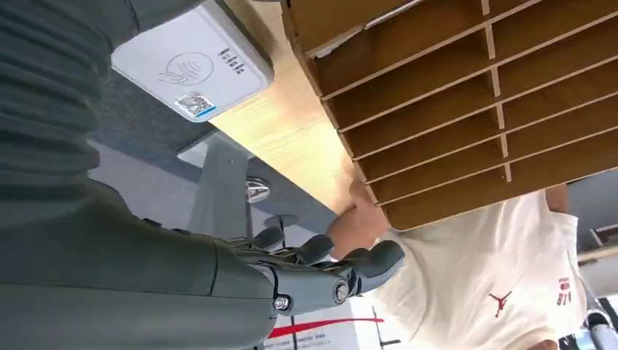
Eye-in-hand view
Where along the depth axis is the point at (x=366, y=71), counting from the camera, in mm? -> 186
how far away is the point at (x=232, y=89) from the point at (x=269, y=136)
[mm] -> 113
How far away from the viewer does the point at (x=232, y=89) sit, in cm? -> 24.3
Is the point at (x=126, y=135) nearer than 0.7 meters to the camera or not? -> No.
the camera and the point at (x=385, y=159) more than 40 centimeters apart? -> No.
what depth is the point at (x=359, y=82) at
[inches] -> 7.4
